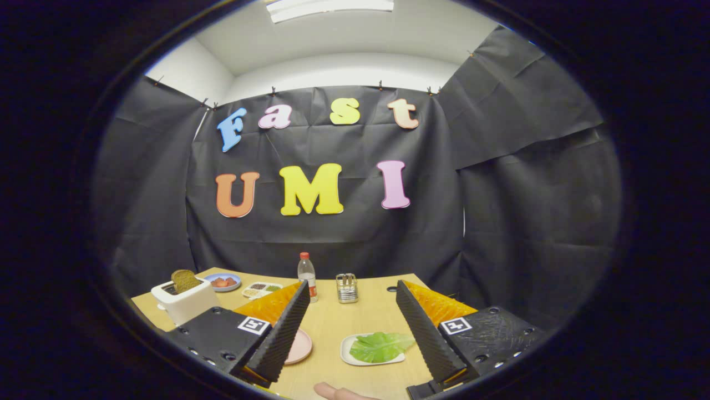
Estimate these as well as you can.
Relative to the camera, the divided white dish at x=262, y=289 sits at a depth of 59.2 centimetres.
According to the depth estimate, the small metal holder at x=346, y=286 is 59.5 centimetres from the camera.
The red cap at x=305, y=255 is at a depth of 57.8 centimetres.
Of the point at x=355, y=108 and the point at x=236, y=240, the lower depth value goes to the point at x=236, y=240.
